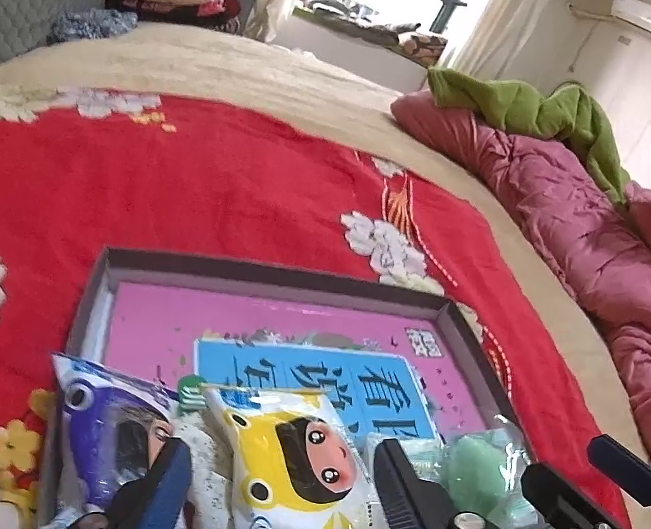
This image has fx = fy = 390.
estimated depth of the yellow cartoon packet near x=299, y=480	15.6 cm
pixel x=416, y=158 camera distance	83.1 cm
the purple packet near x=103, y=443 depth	12.4 cm
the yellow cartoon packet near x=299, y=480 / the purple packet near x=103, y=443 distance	8.9 cm
